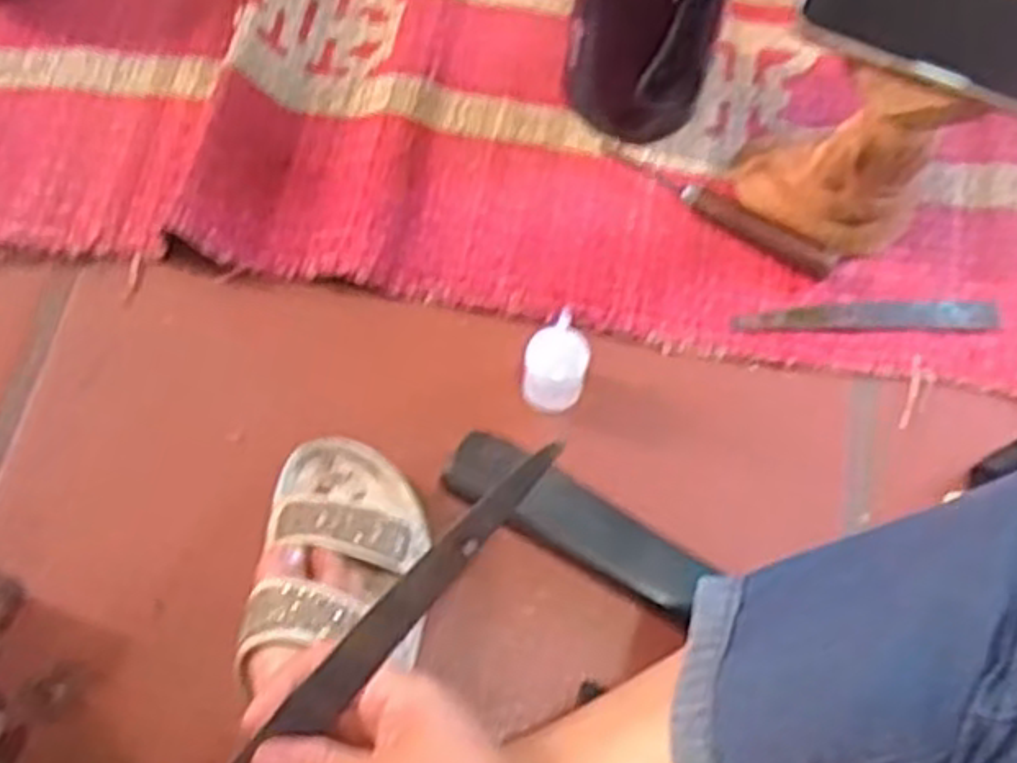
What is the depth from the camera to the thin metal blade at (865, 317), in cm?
67.2
